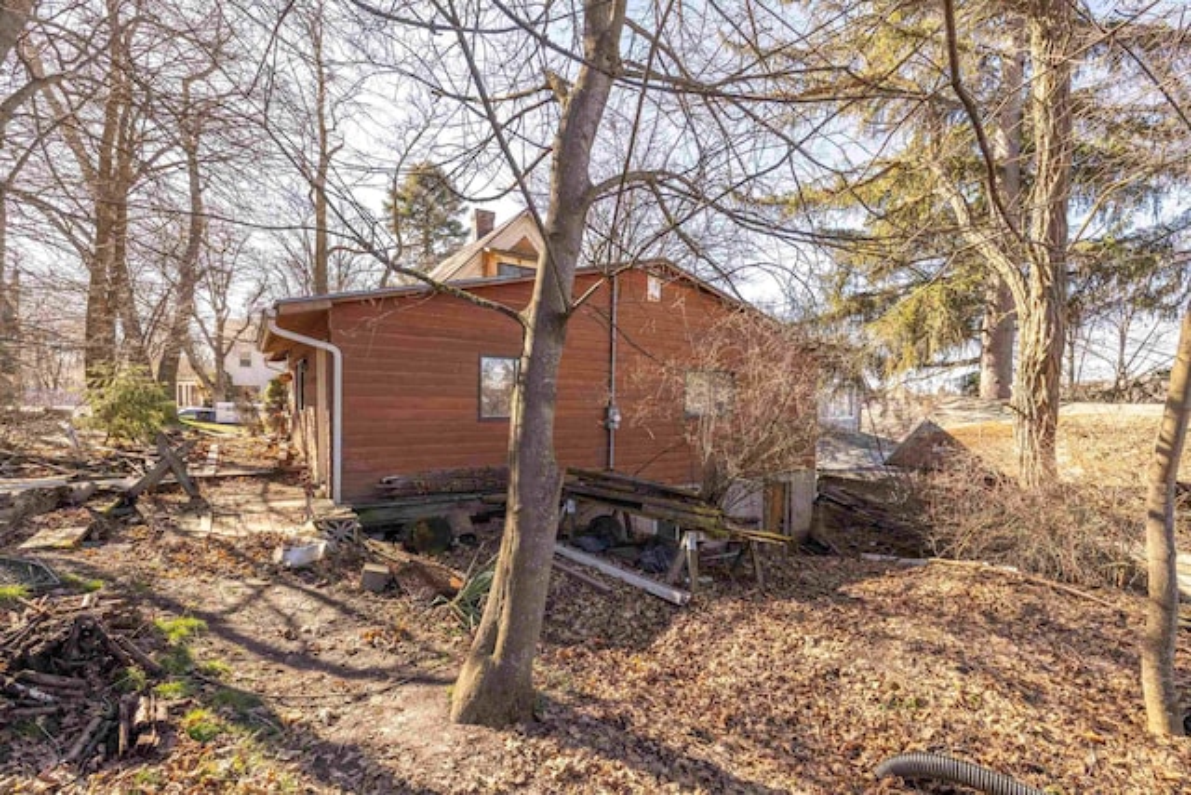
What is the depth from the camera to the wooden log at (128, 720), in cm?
329.3
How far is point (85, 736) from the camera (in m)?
3.150
